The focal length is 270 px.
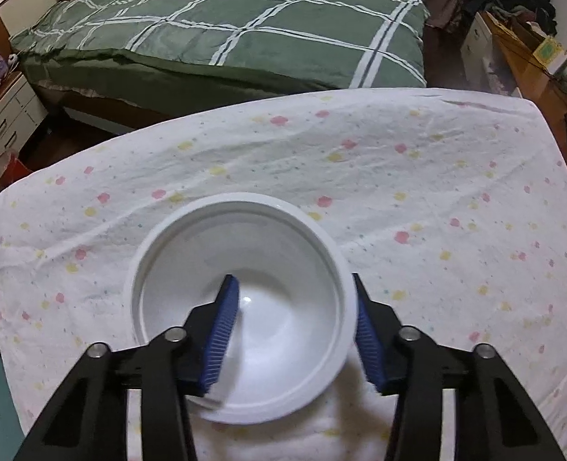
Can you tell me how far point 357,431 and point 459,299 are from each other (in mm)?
107

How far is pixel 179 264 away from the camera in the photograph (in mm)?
118

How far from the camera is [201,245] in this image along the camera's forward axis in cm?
12.3

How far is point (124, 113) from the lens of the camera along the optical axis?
791 mm

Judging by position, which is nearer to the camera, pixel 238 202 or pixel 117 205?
pixel 238 202

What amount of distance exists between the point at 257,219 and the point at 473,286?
0.509 ft

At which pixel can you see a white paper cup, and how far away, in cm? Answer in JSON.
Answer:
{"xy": [242, 261], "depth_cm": 13.1}

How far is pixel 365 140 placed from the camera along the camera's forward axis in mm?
177

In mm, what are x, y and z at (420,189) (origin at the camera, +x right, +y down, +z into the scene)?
(100, -29, 178)

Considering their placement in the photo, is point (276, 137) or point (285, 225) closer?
point (285, 225)

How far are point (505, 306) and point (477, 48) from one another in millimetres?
1791

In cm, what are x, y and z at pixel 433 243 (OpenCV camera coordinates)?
(10.2, 1.0, 16.5)

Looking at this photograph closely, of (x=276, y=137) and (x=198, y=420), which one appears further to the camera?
(x=276, y=137)

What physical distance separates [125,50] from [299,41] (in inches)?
20.84

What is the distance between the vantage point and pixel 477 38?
104.2cm

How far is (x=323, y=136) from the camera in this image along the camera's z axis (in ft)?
0.57

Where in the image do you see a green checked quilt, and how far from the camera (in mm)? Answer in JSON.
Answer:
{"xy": [246, 14], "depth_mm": 610}

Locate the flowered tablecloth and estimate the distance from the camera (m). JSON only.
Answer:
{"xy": [423, 191], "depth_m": 0.178}

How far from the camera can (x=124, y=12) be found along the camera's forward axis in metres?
0.69

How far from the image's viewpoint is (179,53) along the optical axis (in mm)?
563
